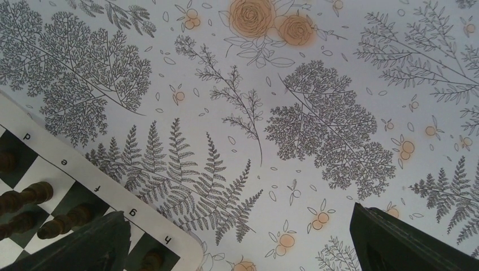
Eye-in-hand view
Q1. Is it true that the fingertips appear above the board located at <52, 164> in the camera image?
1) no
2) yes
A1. 1

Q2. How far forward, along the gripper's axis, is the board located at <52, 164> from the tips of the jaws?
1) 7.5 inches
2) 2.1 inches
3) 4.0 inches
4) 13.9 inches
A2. 3

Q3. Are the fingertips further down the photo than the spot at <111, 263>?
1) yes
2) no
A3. 2

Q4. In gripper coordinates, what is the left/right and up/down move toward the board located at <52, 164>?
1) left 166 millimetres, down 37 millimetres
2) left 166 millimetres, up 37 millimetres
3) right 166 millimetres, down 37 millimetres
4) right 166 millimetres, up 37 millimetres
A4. 1

